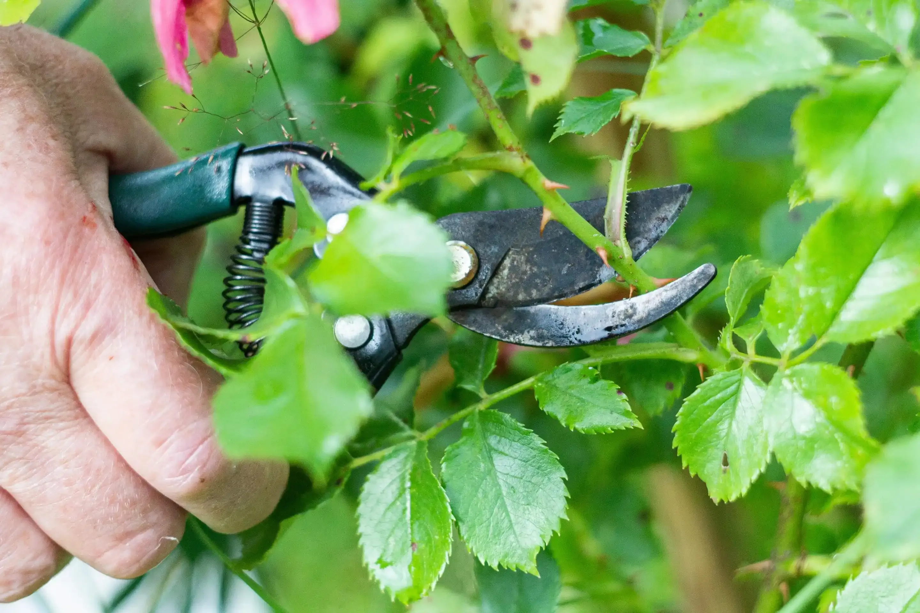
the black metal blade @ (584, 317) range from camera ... 9 inches.
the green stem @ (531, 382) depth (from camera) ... 9 inches.
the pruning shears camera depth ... 10 inches.
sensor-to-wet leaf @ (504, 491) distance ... 9 inches.
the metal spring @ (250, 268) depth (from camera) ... 10 inches.
